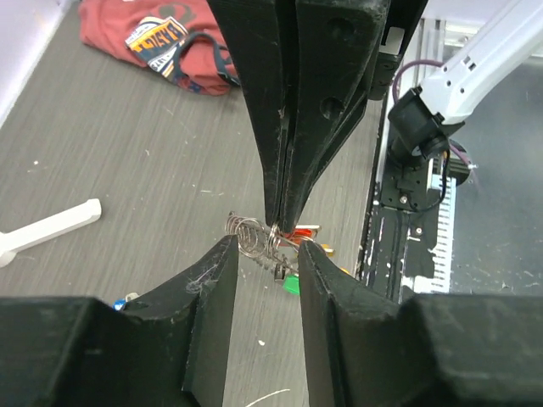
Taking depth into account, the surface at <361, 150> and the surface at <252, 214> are 21.8 cm apart.
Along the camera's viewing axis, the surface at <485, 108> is 58.3 cm out.
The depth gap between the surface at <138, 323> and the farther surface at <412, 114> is 39.0 cm.
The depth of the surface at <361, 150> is 57.3 cm.
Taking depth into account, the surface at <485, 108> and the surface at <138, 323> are 69.5 cm apart.
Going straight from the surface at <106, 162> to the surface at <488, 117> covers 68.3 cm.
